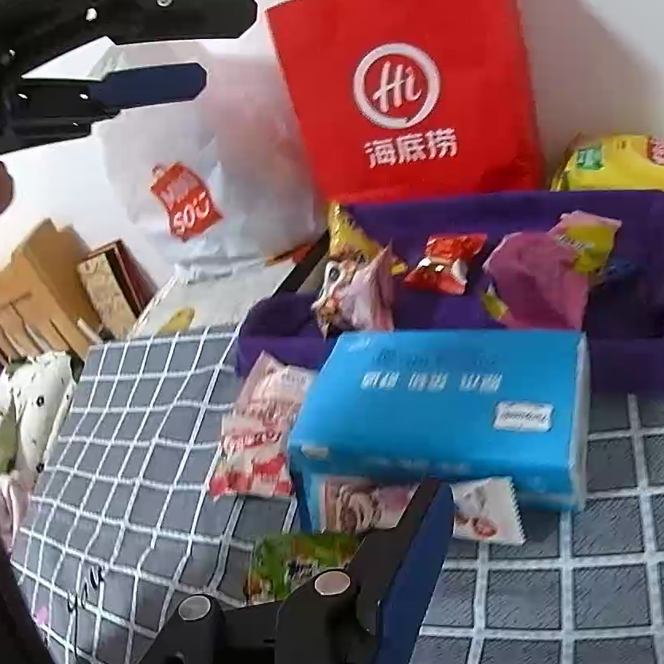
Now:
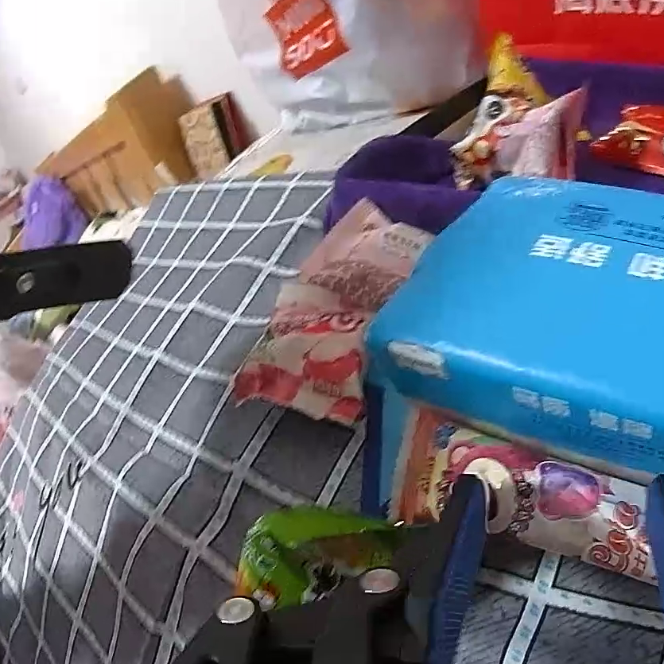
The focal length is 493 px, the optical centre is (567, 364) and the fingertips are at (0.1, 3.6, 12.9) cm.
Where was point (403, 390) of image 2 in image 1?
[314, 471]
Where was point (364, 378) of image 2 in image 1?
[289, 469]
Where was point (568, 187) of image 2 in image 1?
[378, 337]
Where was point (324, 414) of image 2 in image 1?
[271, 494]
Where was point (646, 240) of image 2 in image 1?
[416, 365]
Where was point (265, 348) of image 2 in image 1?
[224, 462]
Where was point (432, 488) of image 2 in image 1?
[337, 519]
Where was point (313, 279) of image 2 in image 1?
[244, 412]
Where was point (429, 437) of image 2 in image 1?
[330, 494]
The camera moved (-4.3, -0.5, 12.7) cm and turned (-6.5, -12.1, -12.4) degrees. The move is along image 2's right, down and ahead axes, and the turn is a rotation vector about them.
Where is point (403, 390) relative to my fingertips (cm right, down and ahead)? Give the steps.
In image 1: (314, 471)
Lens distortion: too large to triangulate
Estimated depth ≈ 14.6 cm
Right of the camera = (x − centre x) × depth / focal length = (403 − 567) × 14.6 / 493 = -4.9 cm
Down from the camera = (y − centre y) × depth / focal length = (390 − 364) × 14.6 / 493 = 0.8 cm
Offset = (right, down, depth) − fingertips = (-4.9, 0.8, 14.6) − (0.1, 3.6, 12.9) = (-5.0, -2.8, 1.7) cm
Between the fingers? no
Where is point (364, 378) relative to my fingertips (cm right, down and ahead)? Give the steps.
In image 1: (289, 469)
Lens distortion: too large to triangulate
Estimated depth ≈ 18.0 cm
Right of the camera ≈ -7.9 cm
Down from the camera ≈ 0.5 cm
Offset = (right, down, depth) − fingertips = (-7.9, 0.5, 18.0) − (0.1, 3.6, 12.9) = (-8.0, -3.1, 5.1) cm
Between the fingers? no
